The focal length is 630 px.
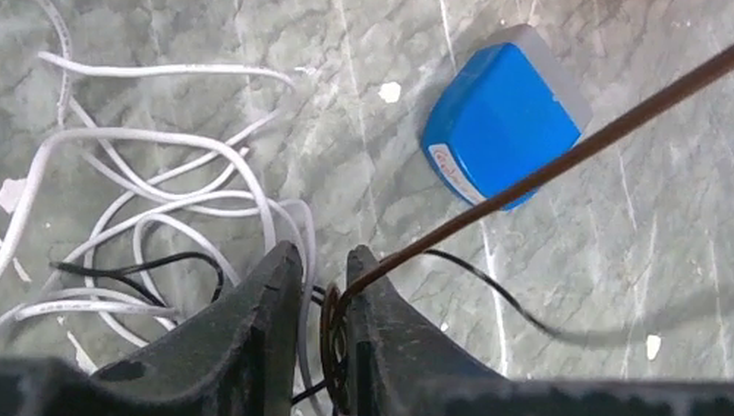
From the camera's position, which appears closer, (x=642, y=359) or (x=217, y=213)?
(x=217, y=213)

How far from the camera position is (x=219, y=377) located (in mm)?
75

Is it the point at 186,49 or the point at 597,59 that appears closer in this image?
the point at 186,49

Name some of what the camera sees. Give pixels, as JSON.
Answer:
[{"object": "brown cable", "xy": [667, 95]}, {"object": "thin black cable", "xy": [160, 262]}]

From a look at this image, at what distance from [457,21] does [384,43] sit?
0.031 meters

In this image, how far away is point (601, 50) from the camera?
251mm

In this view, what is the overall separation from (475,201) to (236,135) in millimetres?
80

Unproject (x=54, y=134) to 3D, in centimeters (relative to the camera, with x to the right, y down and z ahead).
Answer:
(-7.8, -1.8, 15.4)

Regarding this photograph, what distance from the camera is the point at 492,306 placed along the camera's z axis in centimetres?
22.5

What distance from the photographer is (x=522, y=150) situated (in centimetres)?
20.3

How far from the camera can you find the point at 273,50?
0.599 ft

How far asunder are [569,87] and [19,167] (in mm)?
167

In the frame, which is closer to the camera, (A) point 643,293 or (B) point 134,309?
(B) point 134,309

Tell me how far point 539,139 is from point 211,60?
0.348 feet

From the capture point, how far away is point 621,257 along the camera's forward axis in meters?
0.258

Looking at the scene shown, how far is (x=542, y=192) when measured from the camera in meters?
0.236

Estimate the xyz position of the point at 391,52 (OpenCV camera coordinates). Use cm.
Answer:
(0.8, -5.0, 20.3)

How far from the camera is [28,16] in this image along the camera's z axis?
151 millimetres
